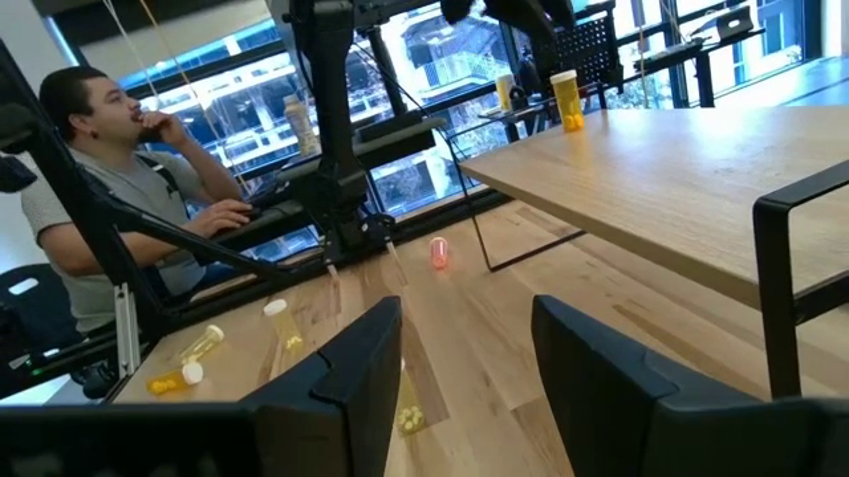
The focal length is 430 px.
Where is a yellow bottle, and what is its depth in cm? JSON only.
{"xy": [181, 378], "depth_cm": 53.7}
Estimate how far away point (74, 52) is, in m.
2.581
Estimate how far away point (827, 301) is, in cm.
14.1
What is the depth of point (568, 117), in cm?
47.1
